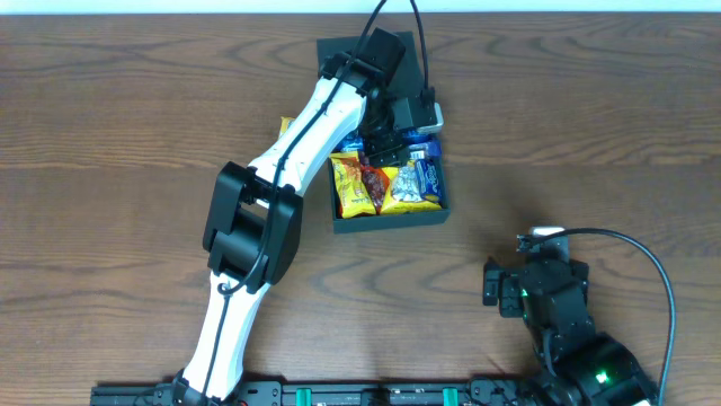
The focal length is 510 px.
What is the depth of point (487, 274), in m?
0.710
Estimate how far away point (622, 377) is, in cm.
53.1
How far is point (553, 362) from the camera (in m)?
0.575
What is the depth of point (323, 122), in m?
0.596
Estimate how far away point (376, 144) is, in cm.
81.3
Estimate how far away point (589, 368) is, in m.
0.538
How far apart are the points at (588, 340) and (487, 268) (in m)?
0.168
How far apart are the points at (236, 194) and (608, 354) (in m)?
0.427
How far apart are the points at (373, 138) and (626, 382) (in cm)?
47.4
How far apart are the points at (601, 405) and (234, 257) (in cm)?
41.0
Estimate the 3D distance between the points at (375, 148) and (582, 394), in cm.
44.8
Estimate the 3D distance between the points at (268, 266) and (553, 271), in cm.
32.0
